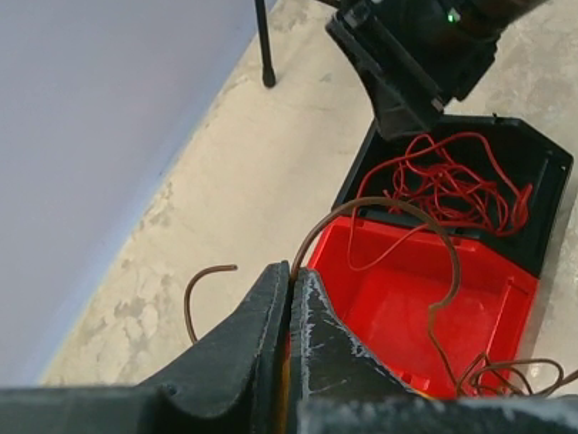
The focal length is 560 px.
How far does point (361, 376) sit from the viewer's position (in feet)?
0.260

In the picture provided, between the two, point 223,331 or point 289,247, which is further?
point 289,247

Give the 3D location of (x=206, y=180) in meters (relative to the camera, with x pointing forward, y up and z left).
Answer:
(0.738, 0.048, 0.108)

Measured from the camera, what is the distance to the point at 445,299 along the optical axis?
1.571 feet

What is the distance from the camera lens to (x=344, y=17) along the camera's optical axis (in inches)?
13.72

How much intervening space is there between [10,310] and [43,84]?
271mm

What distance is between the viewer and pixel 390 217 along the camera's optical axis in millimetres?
475

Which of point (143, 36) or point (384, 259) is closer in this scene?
point (384, 259)

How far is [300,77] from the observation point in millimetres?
755

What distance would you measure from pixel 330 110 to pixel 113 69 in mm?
289

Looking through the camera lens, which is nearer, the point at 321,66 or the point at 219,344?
the point at 219,344

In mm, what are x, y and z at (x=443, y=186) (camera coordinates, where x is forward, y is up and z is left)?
(509, 29, -143)

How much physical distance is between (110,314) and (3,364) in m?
0.138

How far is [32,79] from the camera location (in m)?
0.656

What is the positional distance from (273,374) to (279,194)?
0.579 meters

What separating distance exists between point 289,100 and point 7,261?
0.396 meters

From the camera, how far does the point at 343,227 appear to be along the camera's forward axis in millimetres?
496

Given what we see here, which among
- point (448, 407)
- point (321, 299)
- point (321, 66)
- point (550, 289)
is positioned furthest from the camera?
point (321, 66)

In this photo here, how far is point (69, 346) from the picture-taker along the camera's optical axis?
0.701 meters

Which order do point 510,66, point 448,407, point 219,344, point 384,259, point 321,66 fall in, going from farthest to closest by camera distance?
point 321,66
point 510,66
point 384,259
point 219,344
point 448,407

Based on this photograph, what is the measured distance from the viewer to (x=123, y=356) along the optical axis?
0.650 m

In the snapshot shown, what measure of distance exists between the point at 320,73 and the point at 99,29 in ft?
0.944

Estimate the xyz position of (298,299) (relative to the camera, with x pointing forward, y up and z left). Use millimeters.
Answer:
(118, -17, -2)
